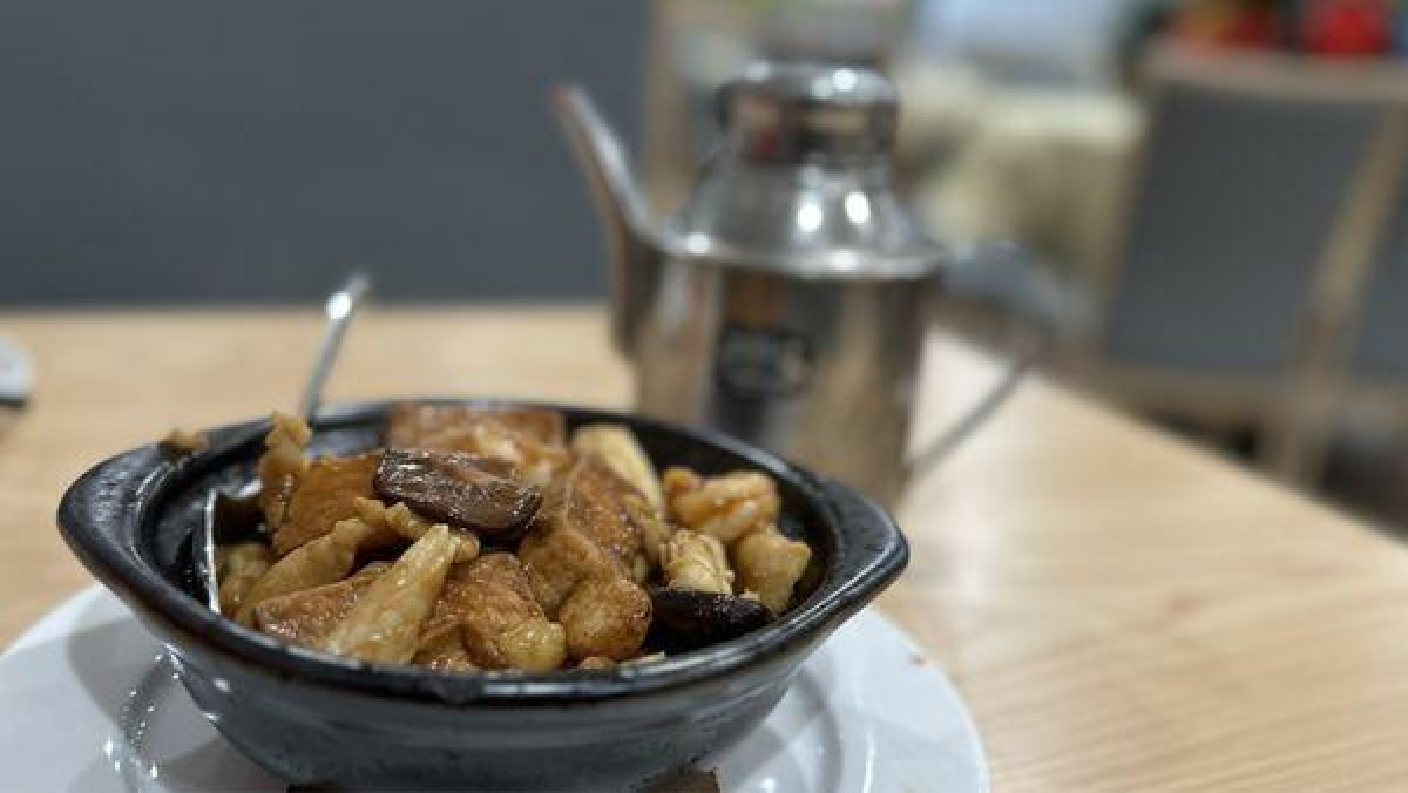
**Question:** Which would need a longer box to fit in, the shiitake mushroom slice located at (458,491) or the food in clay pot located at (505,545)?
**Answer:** the food in clay pot

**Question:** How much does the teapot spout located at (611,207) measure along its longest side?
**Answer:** Maybe 9.5 cm.

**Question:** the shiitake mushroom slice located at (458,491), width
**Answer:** Maybe 1.8 cm.

